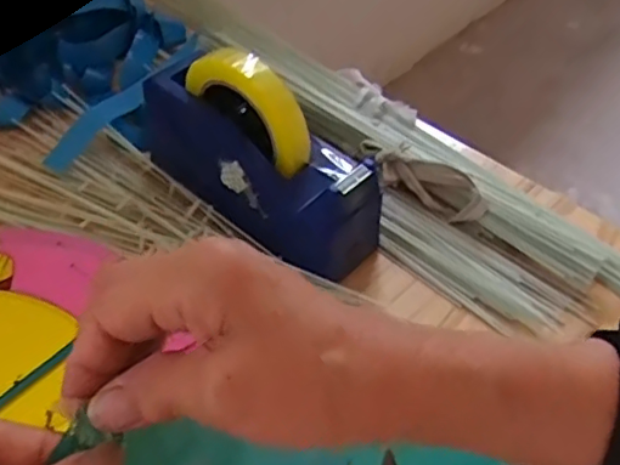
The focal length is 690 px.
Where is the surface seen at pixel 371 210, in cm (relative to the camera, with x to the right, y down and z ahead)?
(4.6, -1.6, 51.1)

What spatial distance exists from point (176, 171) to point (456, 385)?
0.40 meters

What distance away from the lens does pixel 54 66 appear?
26.16 inches

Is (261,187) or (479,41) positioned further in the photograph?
(479,41)

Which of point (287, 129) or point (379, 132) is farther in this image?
point (379, 132)

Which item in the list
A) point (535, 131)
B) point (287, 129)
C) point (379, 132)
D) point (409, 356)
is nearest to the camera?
point (409, 356)

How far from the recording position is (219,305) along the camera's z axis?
226mm

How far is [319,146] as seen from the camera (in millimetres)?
633

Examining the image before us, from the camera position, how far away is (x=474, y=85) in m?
1.53

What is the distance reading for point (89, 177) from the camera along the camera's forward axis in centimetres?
57.4

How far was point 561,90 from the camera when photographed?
4.651 feet

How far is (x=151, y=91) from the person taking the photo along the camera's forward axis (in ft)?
1.76

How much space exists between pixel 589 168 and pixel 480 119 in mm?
274

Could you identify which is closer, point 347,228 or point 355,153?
point 347,228

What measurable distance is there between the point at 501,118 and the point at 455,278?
105.1cm

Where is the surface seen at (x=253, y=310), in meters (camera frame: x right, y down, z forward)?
(-0.018, 0.025, 0.224)

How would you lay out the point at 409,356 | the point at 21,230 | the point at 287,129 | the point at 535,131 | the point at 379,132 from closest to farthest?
the point at 409,356 → the point at 287,129 → the point at 21,230 → the point at 379,132 → the point at 535,131

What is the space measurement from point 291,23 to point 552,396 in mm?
1970

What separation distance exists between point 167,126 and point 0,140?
0.573 ft

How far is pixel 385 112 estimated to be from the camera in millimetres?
661

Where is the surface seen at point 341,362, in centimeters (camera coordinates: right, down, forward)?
(1.0, 4.2, 22.0)

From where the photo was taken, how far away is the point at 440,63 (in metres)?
1.65

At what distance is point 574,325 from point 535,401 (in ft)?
1.04
